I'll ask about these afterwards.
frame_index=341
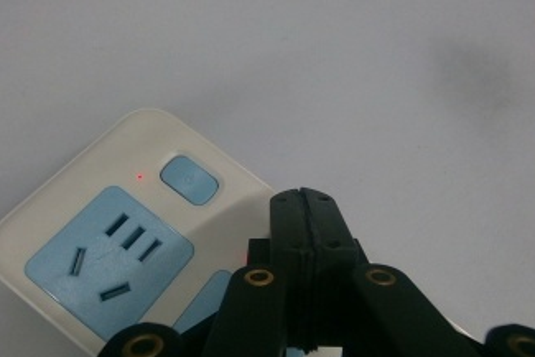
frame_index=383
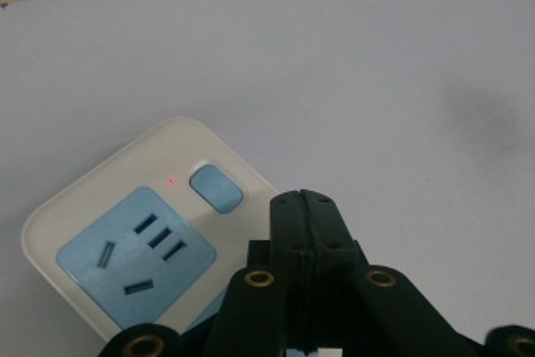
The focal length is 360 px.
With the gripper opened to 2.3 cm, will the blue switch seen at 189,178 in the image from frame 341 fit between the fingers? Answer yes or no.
yes
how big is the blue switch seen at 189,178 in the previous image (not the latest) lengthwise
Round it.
2 cm
